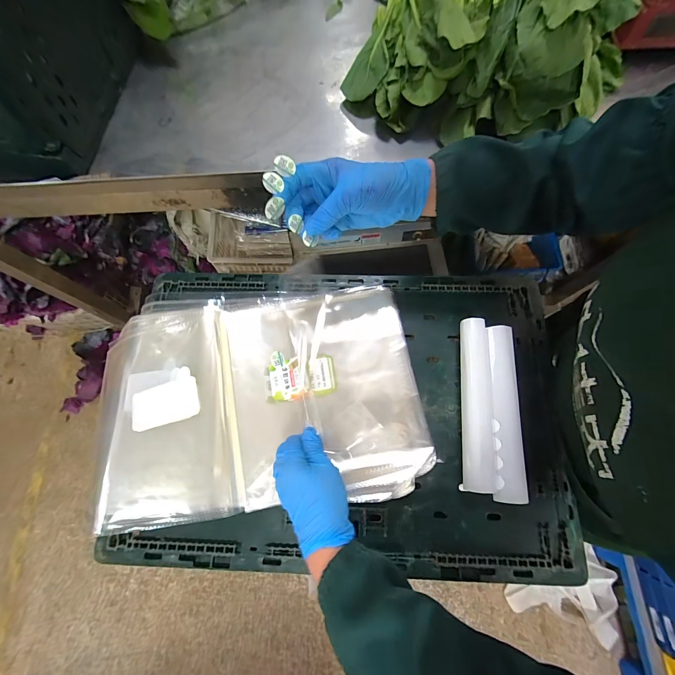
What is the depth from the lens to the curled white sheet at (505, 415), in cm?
38.3
